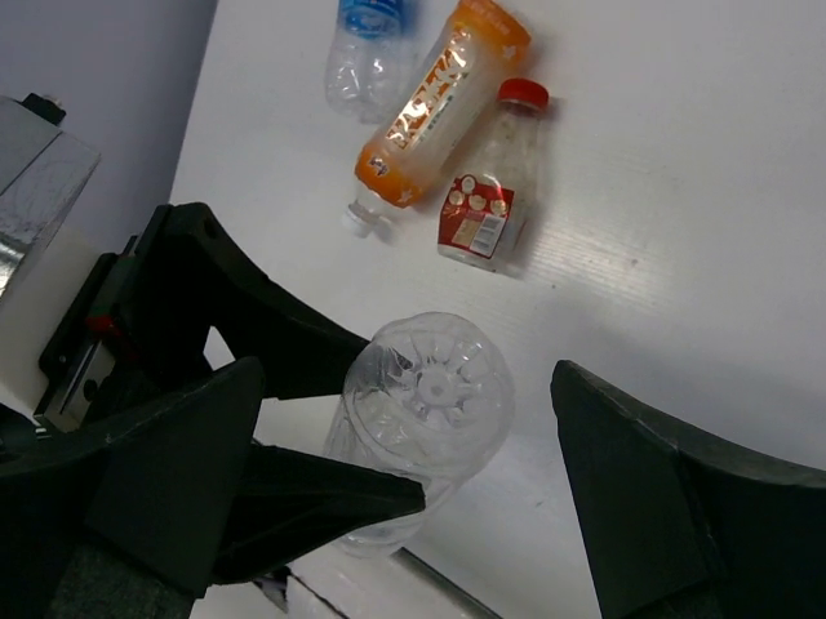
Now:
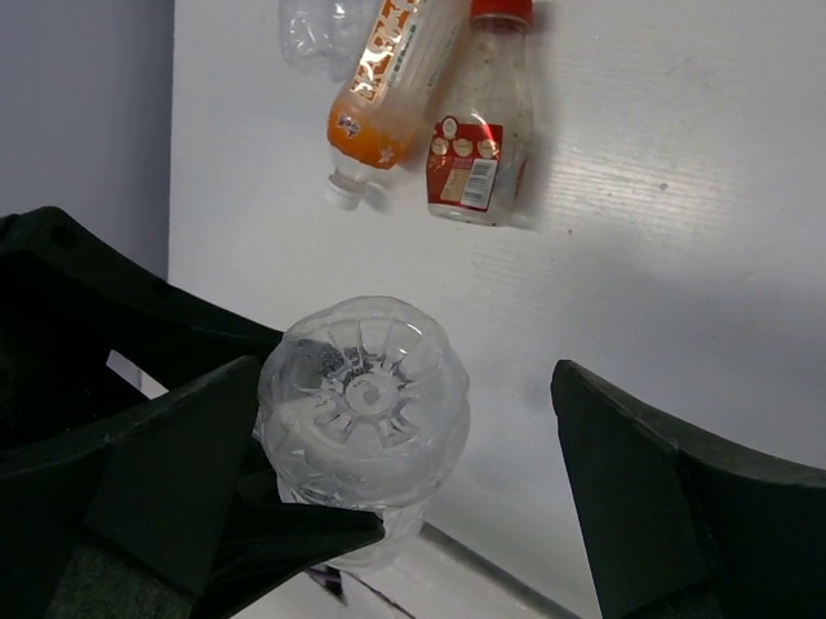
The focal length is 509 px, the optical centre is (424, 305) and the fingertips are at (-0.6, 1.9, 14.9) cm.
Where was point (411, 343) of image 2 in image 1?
[472, 353]
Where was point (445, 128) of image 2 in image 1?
[464, 184]
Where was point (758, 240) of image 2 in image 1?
[703, 316]
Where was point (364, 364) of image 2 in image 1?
[434, 365]
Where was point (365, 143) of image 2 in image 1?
[391, 183]
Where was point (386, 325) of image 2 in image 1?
[453, 337]
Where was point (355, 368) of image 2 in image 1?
[427, 367]
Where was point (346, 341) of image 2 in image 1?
[422, 345]
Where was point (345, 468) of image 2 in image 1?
[425, 437]
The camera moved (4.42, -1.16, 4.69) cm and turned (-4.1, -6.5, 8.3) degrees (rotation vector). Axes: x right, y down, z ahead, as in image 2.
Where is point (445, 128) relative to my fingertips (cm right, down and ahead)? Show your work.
Same point in image 1: (464, 184)
Lens distortion: small
Corrected for the turn = (464, 184) rotated by (4.1, 6.5, -8.3) degrees = (503, 134)
Parallax in x = 503 - 445 = 58 px
Pixels from centre = 503 - 424 = 79 px
Depth = (focal length * move right - pixels from centre * move ahead) / parallax = (509 * 4.42 - 79 * 4.69) / 58 = (2249.78 - 370.51) / 58 = 1879.27 / 58 = 32.4 cm
Right of the camera = (x - centre x) * depth / focal length = (445 - 424) * 32.4 / 509 = 1.3 cm
Down from the camera = (y - centre y) * depth / focal length = (128 - 305) * 32.4 / 509 = -11.3 cm
Offset = (right, down, depth) - fingertips = (1.3, -11.3, 32.4) - (-0.6, 1.9, 14.9) = (1.9, -13.2, 17.5) cm
Would the fingertips close on that exact spot? no
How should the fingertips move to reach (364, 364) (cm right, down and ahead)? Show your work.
Same point in image 1: (434, 365)
Lens distortion: small
Corrected for the turn = (434, 365) rotated by (4.1, 6.5, -8.3) degrees = (498, 323)
Parallax in x = 498 - 364 = 134 px
Pixels from centre = 498 - 424 = 74 px
Depth = (focal length * move right - pixels from centre * move ahead) / parallax = (509 * 4.42 - 74 * 4.69) / 134 = (2249.78 - 347.06) / 134 = 1902.72 / 134 = 14.2 cm
Right of the camera = (x - centre x) * depth / focal length = (364 - 424) * 14.2 / 509 = -1.7 cm
Down from the camera = (y - centre y) * depth / focal length = (364 - 305) * 14.2 / 509 = 1.6 cm
Offset = (right, down, depth) - fingertips = (-1.7, 1.6, 14.2) - (-0.6, 1.9, 14.9) = (-1.1, -0.3, -0.7) cm
Would the fingertips close on that exact spot? yes
